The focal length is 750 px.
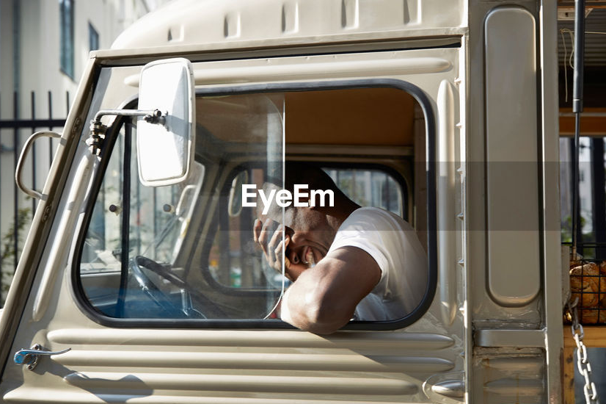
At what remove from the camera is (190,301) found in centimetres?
234

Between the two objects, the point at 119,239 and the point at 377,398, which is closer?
the point at 377,398

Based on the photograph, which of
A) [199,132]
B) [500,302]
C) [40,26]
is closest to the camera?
[500,302]

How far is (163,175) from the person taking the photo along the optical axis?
6.80 ft

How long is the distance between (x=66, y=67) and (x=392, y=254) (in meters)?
10.8

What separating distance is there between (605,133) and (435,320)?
9.70 ft

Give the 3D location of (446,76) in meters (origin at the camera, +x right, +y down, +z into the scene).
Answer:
(0.41, -0.36, 2.13)

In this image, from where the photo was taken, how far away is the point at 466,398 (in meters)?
2.00

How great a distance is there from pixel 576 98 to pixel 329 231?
3.04ft

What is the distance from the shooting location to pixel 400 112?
275 centimetres

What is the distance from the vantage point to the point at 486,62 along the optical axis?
6.86 ft

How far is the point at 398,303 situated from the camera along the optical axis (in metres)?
2.23

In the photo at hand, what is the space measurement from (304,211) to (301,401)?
0.62 metres

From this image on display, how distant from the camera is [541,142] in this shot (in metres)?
2.03

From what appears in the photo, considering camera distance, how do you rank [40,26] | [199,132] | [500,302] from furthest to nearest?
[40,26] → [199,132] → [500,302]

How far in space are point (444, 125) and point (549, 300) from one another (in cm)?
57

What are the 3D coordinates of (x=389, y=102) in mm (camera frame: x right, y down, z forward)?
(304, -350, 2616)

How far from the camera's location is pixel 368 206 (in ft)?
8.79

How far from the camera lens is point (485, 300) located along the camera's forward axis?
2.03 m

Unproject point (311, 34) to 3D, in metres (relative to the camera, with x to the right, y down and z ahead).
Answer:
(0.03, -0.50, 2.25)

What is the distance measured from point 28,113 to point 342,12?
9.31 meters

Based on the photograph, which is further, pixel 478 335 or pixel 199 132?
pixel 199 132
